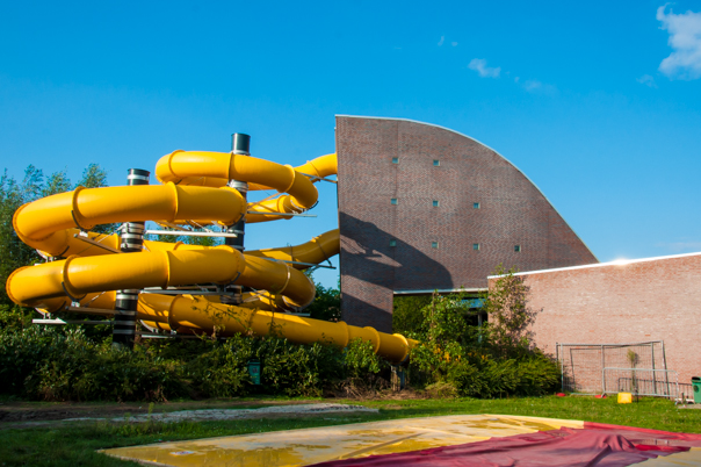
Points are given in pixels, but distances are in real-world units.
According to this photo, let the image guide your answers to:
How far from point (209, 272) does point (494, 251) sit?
53.7 ft

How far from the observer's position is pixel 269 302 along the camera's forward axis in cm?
2131

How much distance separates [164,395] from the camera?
1402 centimetres

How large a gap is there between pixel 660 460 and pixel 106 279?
12401mm

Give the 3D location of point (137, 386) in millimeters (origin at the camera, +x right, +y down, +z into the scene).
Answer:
(-4973, 3572, 13579)

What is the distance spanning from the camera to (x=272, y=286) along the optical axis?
18136 mm

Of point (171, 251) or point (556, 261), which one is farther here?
point (556, 261)

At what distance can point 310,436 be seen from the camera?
319 inches

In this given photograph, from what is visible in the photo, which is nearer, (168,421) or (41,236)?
(168,421)

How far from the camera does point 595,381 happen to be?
2100cm

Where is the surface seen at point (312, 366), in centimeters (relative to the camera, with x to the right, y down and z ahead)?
(-113, 401, 1725)

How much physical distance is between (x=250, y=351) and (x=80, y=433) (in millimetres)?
8826

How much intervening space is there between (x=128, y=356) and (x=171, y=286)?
2000 mm

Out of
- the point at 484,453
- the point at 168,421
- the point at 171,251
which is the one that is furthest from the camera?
the point at 171,251

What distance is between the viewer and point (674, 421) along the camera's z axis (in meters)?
12.1

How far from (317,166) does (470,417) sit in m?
18.3

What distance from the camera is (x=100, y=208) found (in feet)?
47.4

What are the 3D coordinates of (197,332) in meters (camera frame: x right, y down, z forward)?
(-4.85, 3.16, 18.39)

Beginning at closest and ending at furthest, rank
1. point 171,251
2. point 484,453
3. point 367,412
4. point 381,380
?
point 484,453, point 367,412, point 171,251, point 381,380

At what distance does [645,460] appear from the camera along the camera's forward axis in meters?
6.72

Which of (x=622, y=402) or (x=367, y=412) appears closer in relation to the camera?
(x=367, y=412)

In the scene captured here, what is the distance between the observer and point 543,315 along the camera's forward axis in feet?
75.8

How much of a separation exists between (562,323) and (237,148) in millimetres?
14267
